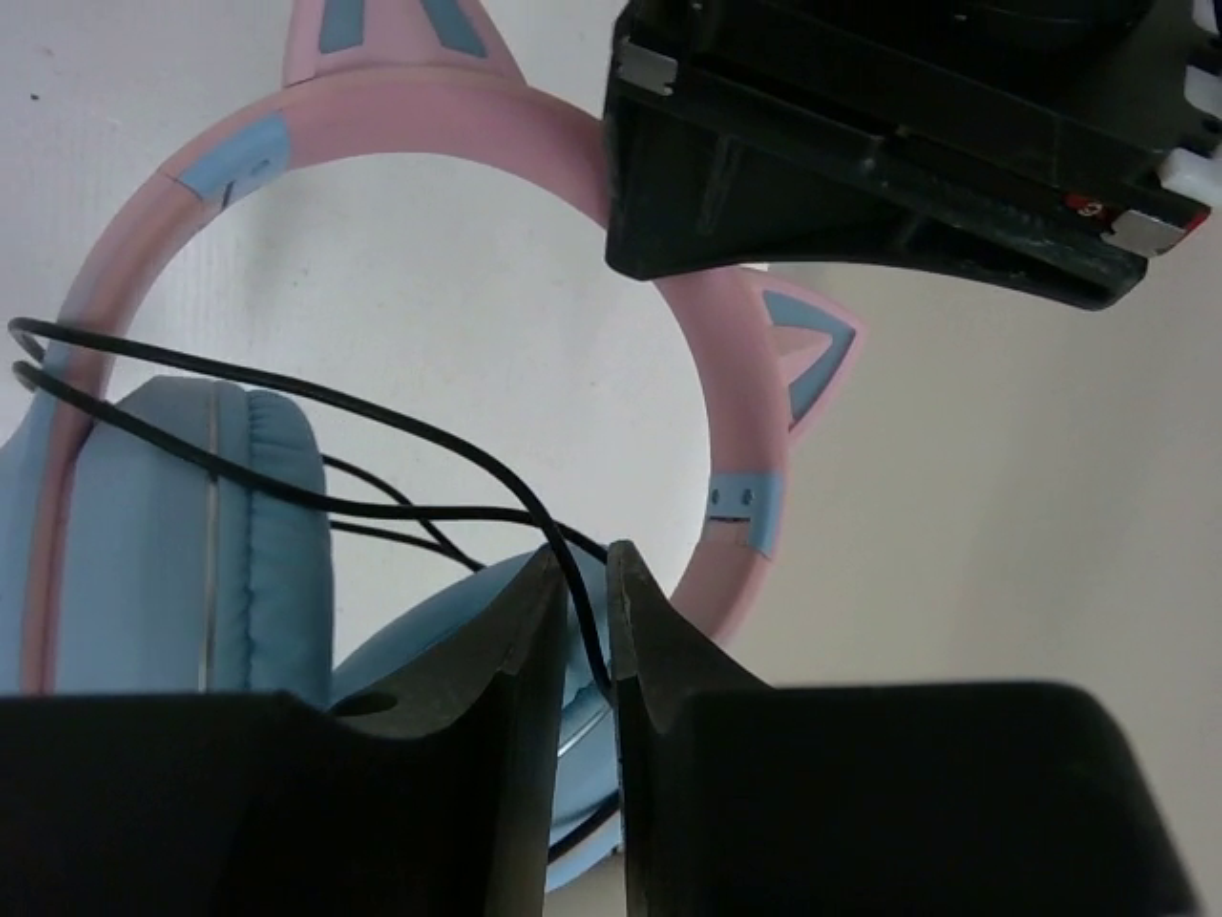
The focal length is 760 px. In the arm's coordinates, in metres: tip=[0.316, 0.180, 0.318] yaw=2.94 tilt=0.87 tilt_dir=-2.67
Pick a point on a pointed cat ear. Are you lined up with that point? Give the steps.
Pointed cat ear: at (816, 335)
Spot straight below the gripper: (175, 341)
Gap right in the image ≈ 0.101 m
Gap up in the image ≈ 0.027 m
Image right, in the arm's axes = (cos(yaw), sin(yaw)) = (cos(2.94), sin(2.94)) = (-0.980, 0.200)
Image up, in the arm's axes = (-sin(yaw), cos(yaw)) = (-0.200, -0.980)
Move = gap right × image right + gap up × image up = 0.101 × (-0.980, 0.200) + 0.027 × (-0.200, -0.980) = (-0.104, -0.006) m
Target = tip + move = (0.316, 0.180) + (-0.104, -0.006) = (0.212, 0.174) m
Length of the move = √((-0.104)² + (-0.006)²) = 0.104 m
Lined up (within 0.02 m)? 0.104 ≥ 0.02, so no
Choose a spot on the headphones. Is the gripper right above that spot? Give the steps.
Headphones: at (155, 574)
Spot straight below the gripper: (175, 341)
Gap right in the image ≈ -0.068 m
Gap up in the image ≈ 0.011 m, ignoring height (the point only appears below the landing spot because of the viewpoint)
Image right, in the arm's axes = (cos(yaw), sin(yaw)) = (cos(2.94), sin(2.94)) = (-0.980, 0.200)
Image up, in the arm's axes = (-sin(yaw), cos(yaw)) = (-0.200, -0.980)
Move = gap right × image right + gap up × image up = -0.068 × (-0.980, 0.200) + 0.011 × (-0.200, -0.980) = (0.064, -0.024) m
Target = tip + move = (0.316, 0.180) + (0.064, -0.024) = (0.380, 0.156) m
Length of the move = √(0.064² + (-0.024)²) = 0.068 m
Lined up (within 0.02 m)? 0.068 ≥ 0.02, so no
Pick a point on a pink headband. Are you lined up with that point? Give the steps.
Pink headband: at (384, 75)
Spot straight below the gripper: (175, 341)
Gap right in the image ≈ 0.001 m
Gap up in the image ≈ 0.091 m
Image right, in the arm's axes = (cos(yaw), sin(yaw)) = (cos(2.94), sin(2.94)) = (-0.980, 0.200)
Image up, in the arm's axes = (-sin(yaw), cos(yaw)) = (-0.200, -0.980)
Move = gap right × image right + gap up × image up = 0.001 × (-0.980, 0.200) + 0.091 × (-0.200, -0.980) = (-0.019, -0.089) m
Target = tip + move = (0.316, 0.180) + (-0.019, -0.089) = (0.297, 0.091) m
Length of the move = √((-0.019)² + (-0.089)²) = 0.091 m
Lined up (within 0.02 m)? 0.091 ≥ 0.02, so no
